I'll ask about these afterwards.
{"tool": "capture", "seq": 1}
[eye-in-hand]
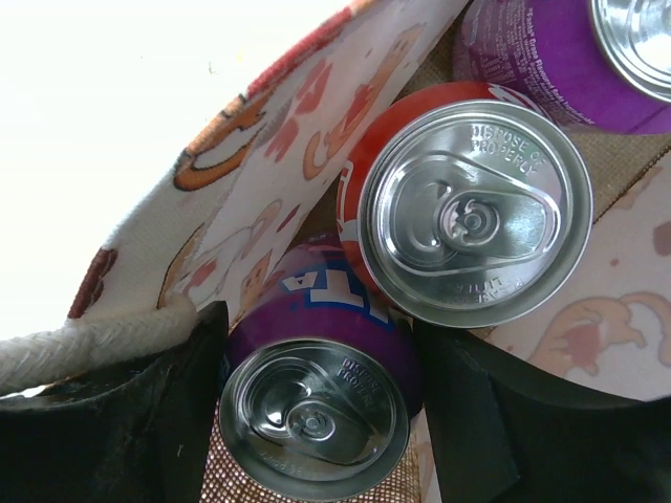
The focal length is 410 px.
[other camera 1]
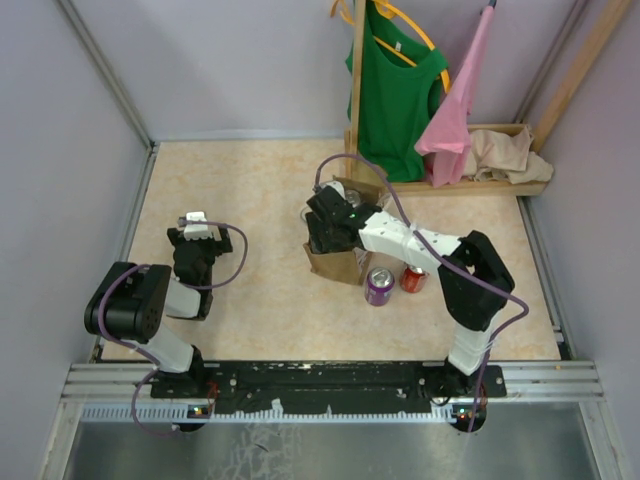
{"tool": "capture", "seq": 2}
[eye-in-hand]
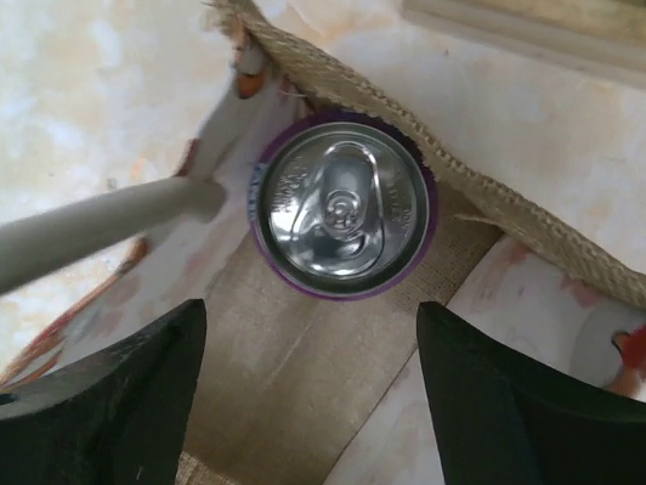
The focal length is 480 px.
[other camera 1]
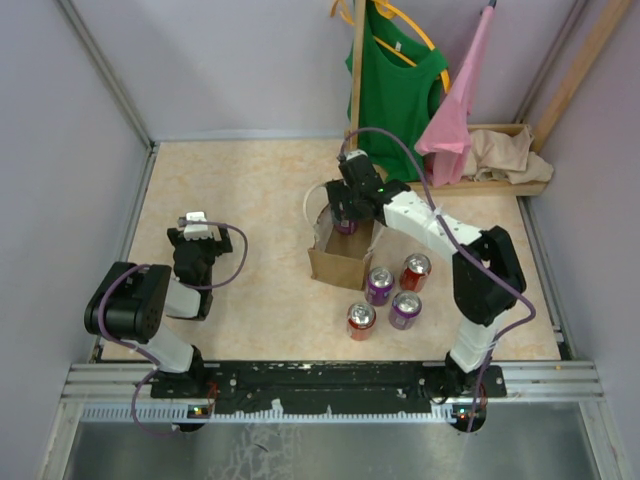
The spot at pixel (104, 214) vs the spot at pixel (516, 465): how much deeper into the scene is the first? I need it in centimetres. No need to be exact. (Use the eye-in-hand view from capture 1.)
16 centimeters
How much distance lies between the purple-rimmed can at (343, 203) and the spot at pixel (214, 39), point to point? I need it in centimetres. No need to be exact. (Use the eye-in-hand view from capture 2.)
16 centimeters
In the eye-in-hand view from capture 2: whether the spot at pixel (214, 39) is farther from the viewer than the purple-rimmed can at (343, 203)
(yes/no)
yes
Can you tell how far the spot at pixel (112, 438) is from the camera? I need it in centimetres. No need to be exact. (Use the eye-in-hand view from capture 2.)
8 centimeters
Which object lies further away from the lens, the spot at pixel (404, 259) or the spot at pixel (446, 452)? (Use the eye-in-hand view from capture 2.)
the spot at pixel (404, 259)
